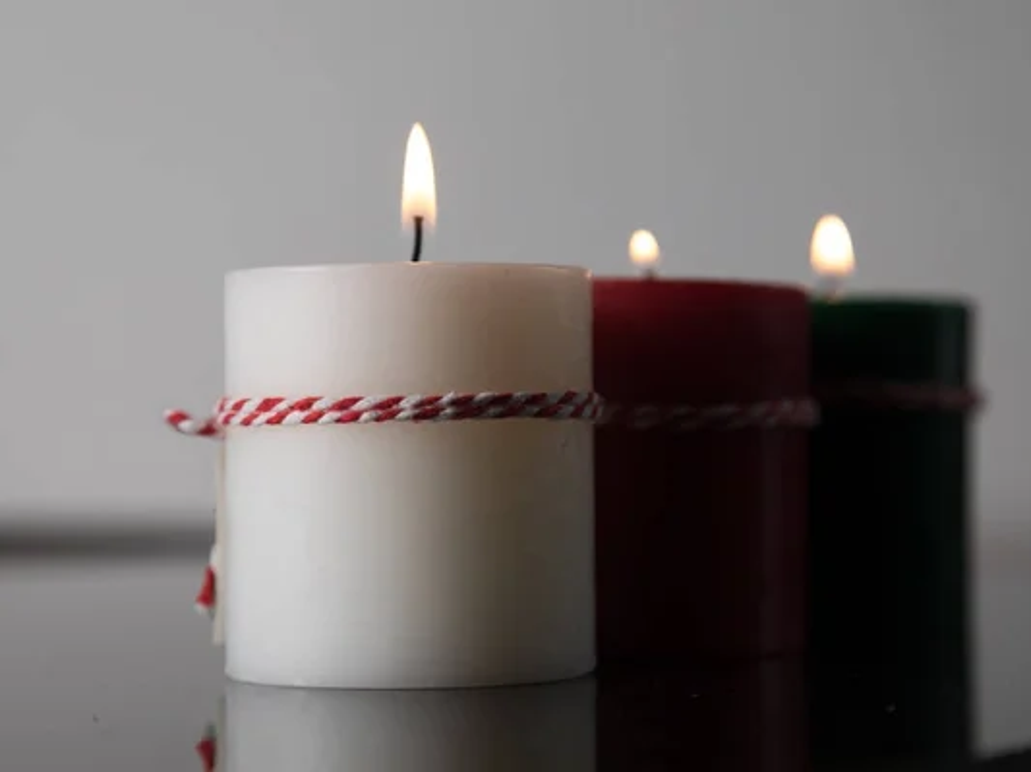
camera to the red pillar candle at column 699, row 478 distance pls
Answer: approx. 0.563 metres
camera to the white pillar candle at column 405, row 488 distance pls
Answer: approx. 0.509 metres
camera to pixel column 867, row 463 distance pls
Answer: approx. 0.608 metres
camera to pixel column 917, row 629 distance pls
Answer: approx. 0.605 metres
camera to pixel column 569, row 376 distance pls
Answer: approx. 0.529 metres
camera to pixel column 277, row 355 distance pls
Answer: approx. 0.520 metres
